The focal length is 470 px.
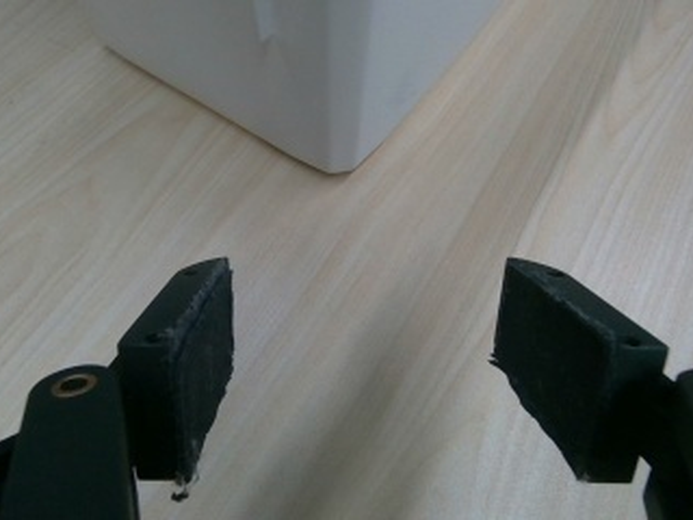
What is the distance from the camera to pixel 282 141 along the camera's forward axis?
0.20 metres

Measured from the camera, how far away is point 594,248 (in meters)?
0.19

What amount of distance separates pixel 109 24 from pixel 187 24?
0.06m

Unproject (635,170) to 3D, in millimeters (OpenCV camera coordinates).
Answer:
(126, -39, 210)

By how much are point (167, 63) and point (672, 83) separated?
9.38 inches

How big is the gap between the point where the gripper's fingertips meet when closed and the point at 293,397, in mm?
68

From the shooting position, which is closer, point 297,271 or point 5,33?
point 297,271

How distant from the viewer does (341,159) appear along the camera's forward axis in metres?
0.19

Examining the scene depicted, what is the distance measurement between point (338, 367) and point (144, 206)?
106mm

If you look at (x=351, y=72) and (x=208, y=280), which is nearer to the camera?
(x=208, y=280)

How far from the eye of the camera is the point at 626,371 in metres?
0.07

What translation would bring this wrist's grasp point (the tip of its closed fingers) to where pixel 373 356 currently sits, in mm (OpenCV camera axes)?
(5, 27, 57)

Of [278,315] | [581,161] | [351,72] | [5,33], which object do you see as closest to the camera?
[351,72]

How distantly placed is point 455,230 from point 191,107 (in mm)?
134

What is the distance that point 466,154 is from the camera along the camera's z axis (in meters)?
0.21

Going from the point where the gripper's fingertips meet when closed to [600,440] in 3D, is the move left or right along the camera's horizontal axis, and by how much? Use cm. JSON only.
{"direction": "right", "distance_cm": 3.5}

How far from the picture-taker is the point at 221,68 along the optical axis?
179 mm

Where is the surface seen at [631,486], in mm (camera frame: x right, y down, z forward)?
(91, 73, 154)

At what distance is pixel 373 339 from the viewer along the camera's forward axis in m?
0.17

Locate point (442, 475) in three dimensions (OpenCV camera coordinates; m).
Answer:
(0.031, 0.071, 0.155)

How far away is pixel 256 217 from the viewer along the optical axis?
194 mm

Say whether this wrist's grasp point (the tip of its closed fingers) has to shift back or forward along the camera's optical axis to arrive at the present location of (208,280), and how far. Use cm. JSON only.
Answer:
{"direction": "back", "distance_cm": 2.4}

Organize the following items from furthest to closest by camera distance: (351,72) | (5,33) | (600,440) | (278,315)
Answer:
(5,33) > (278,315) > (351,72) > (600,440)

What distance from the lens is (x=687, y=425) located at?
62 millimetres

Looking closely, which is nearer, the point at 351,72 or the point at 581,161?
the point at 351,72

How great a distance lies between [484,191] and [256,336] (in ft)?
0.37

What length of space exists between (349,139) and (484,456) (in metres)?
0.12
